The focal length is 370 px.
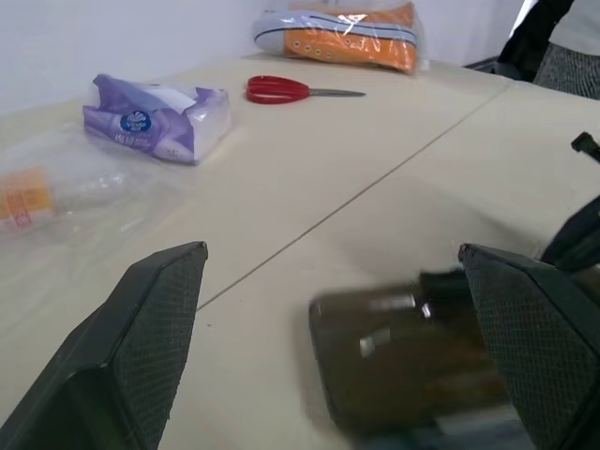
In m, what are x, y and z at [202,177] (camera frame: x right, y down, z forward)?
(-0.087, -0.047, 0.330)

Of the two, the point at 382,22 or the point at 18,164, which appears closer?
the point at 18,164

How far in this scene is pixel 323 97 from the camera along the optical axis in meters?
0.510

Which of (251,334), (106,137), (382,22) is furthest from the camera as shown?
(382,22)

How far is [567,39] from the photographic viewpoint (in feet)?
2.567

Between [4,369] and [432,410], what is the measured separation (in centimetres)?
21.3

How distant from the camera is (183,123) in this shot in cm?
33.1

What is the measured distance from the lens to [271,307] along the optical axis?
222 millimetres

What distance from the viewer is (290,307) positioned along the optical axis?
0.223 meters

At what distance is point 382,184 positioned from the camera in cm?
33.8

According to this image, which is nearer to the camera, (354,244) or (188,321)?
(188,321)

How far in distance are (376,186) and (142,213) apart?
0.654ft

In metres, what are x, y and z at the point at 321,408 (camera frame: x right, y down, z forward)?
(0.010, 0.085, 0.176)

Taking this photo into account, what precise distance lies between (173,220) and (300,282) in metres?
0.113

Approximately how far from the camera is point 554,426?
0.064 m

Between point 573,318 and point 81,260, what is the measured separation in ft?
0.869

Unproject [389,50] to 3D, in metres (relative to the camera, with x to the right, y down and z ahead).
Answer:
(0.149, -0.302, 0.610)

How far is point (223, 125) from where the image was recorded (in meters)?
0.383

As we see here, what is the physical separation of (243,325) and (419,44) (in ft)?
2.028

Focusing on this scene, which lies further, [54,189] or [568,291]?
[54,189]

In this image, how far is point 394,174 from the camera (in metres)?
0.353

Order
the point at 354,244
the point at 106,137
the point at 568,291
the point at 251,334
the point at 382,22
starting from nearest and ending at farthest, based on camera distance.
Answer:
the point at 568,291 < the point at 251,334 < the point at 354,244 < the point at 106,137 < the point at 382,22

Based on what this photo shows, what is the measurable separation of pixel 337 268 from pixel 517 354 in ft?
0.574
